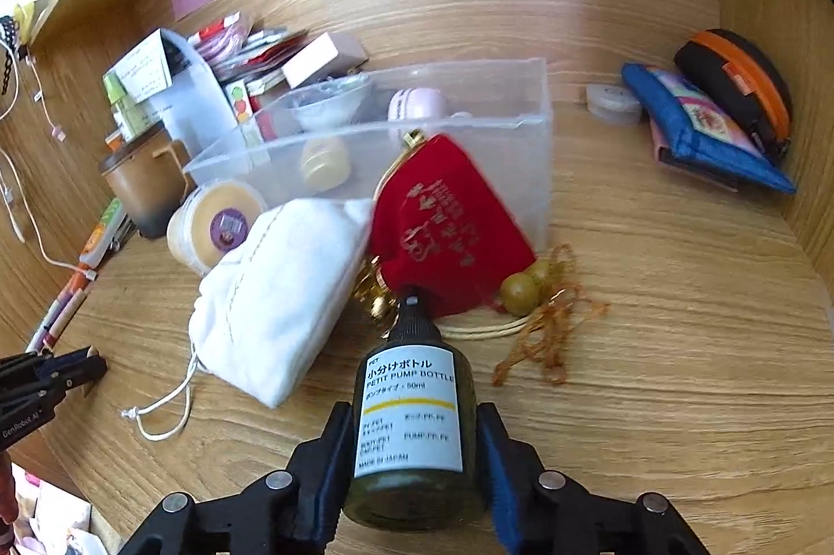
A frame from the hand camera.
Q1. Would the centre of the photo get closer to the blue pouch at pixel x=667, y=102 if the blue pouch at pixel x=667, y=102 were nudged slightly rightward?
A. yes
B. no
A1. B

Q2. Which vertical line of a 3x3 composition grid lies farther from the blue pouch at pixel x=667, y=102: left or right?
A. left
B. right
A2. A

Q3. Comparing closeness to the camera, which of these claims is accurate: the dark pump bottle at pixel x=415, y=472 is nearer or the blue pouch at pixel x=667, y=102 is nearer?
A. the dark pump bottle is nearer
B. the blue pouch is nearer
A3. A

